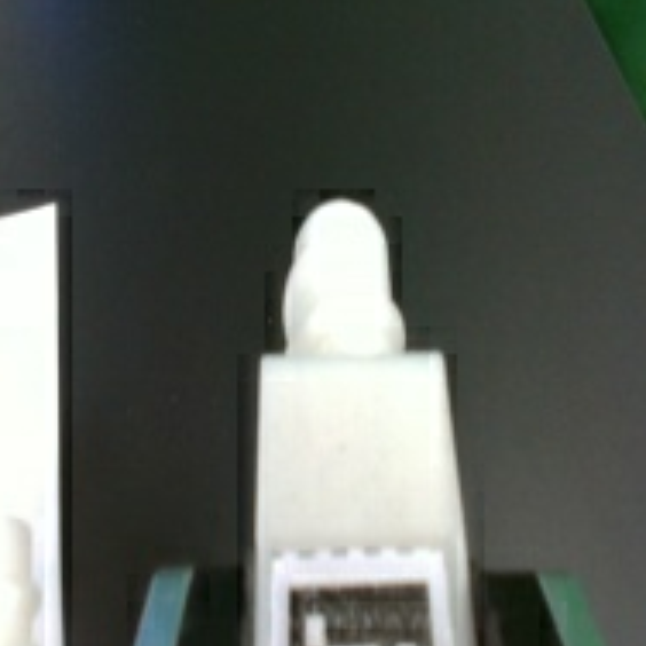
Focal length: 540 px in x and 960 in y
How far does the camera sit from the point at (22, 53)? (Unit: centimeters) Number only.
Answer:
22.7
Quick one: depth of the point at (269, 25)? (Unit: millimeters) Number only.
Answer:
248
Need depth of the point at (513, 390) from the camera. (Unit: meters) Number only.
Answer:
0.191
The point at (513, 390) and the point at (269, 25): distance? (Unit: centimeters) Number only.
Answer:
14.0
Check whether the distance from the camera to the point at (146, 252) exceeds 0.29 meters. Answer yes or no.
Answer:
No
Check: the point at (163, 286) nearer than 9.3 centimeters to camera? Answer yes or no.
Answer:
No
